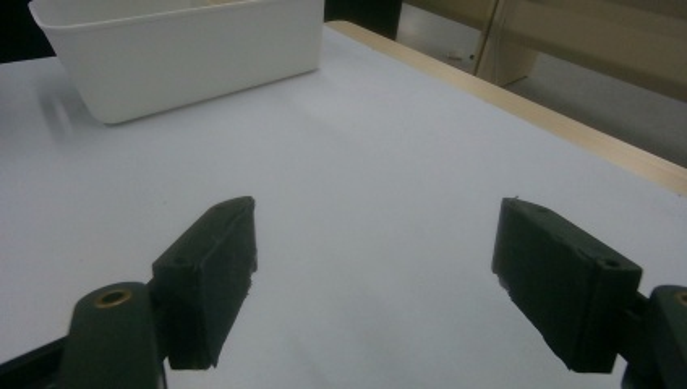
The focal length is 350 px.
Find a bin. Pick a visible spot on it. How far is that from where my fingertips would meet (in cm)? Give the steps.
Where the fingertips would meet: at (370, 214), depth: about 11.2 cm
Bin: at (187, 49), depth: about 33.6 cm
Forward = object depth - fingertip depth = 33.6 - 11.2 = 22.4 cm
Right of the fingertips: about -15.8 cm
Down from the fingertips: about -14.5 cm
Straight-line distance = sqrt(forward^2 + right^2 + down^2) = sqrt(22.4^2 + (-15.8)^2 + (-14.5)^2) = 31.0 cm
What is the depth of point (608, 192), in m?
0.302
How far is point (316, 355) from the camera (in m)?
0.192
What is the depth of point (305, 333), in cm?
20.1
